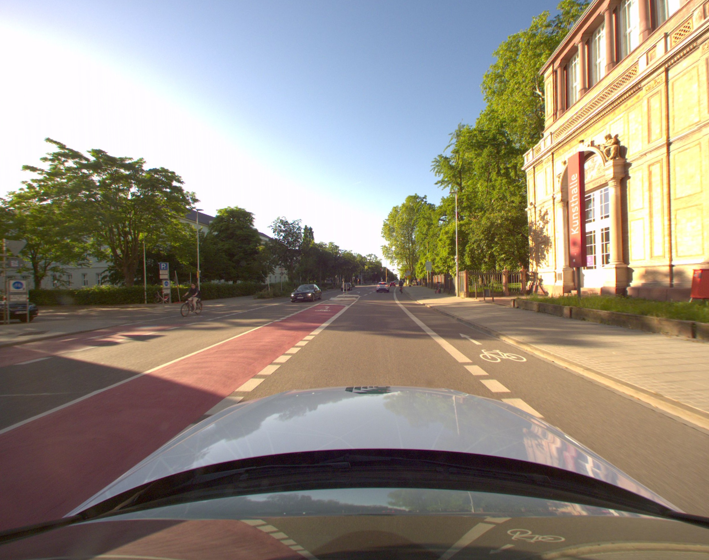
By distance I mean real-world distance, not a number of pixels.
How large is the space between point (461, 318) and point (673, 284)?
8.41 metres

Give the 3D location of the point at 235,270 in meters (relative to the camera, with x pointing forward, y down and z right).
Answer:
(39.38, -1.31, -16.58)

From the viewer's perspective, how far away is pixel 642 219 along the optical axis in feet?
37.8

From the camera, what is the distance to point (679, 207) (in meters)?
10.1

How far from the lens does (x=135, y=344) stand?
738 centimetres

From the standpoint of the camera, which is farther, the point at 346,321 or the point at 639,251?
the point at 639,251

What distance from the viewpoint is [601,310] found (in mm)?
7892

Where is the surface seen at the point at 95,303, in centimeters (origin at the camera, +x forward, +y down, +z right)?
(2648, 213, -2394)

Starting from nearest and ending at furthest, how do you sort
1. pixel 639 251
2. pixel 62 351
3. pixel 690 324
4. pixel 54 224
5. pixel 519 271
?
pixel 690 324 → pixel 62 351 → pixel 639 251 → pixel 519 271 → pixel 54 224

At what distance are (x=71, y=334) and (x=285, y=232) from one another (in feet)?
94.1

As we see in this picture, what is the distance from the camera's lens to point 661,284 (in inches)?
417

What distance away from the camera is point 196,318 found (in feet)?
43.2

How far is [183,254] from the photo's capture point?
27.5m

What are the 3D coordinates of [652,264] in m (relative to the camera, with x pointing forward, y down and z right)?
(10.93, -0.64, 12.31)

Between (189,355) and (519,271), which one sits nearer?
(189,355)

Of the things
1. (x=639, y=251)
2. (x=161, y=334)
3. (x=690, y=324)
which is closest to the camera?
(x=690, y=324)

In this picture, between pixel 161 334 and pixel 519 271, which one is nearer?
pixel 161 334

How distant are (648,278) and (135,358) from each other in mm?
17814

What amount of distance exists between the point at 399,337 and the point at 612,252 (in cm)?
1248

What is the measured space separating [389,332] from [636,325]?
20.8 ft

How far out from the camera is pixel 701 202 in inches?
368

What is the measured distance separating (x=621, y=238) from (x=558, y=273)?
4.26m

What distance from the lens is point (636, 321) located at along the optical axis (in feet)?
22.5
